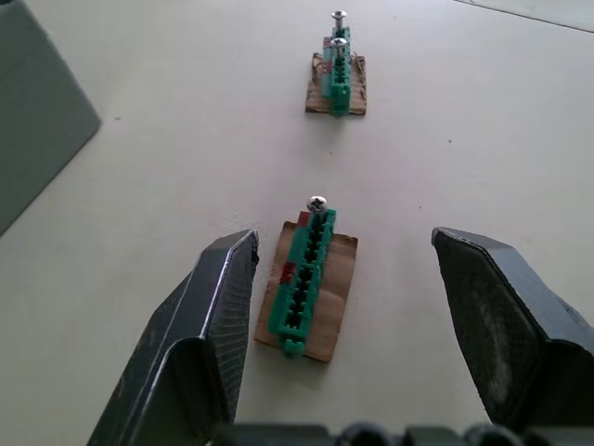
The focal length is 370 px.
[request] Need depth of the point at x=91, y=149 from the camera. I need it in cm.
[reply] 15.2 centimeters
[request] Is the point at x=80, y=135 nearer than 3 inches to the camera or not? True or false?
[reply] false
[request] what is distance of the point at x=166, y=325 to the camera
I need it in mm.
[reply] 64 millimeters
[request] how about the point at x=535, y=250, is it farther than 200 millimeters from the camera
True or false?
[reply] false
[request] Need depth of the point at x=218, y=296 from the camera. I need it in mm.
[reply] 69 millimeters
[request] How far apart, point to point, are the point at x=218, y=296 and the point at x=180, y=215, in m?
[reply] 0.070 meters
